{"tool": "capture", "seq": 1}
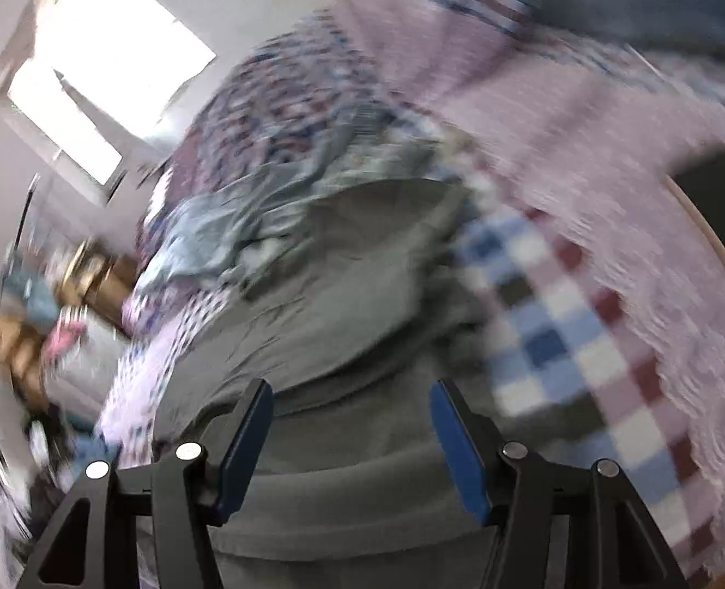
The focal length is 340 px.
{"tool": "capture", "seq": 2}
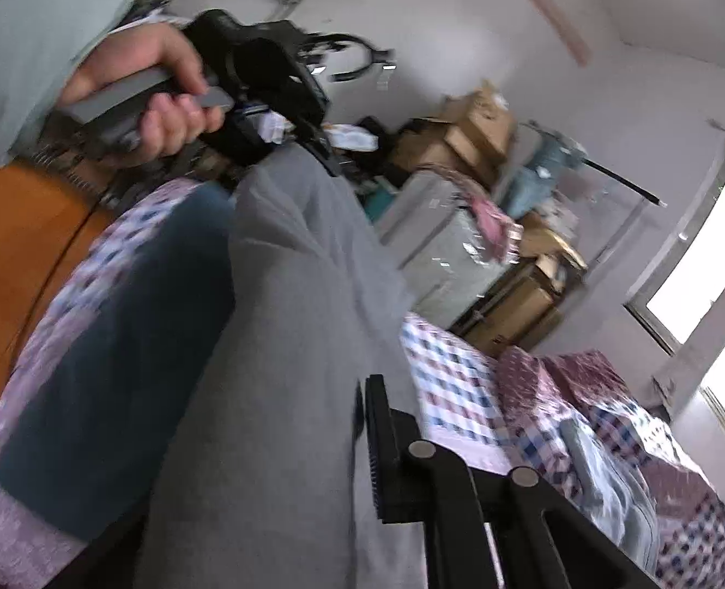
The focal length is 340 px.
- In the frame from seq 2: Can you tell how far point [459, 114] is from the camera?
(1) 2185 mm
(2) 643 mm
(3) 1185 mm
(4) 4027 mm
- 3
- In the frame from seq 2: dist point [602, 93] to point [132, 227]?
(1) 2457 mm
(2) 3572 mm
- 1
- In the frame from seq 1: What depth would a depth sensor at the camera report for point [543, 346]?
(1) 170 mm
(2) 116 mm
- 1
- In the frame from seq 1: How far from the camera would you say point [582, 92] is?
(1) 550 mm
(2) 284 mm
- 2
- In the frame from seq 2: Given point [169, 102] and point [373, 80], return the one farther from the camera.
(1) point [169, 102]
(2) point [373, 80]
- 2
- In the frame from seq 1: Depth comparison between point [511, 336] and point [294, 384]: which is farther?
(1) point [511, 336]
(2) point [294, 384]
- 2
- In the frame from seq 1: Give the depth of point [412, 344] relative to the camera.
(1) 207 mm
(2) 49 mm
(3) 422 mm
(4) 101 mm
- 1
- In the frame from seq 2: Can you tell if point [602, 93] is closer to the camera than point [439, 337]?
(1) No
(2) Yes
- 1
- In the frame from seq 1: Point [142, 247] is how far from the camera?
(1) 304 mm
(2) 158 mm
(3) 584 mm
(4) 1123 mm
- 4
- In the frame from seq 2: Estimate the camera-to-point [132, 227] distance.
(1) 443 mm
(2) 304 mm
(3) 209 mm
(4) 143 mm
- 2
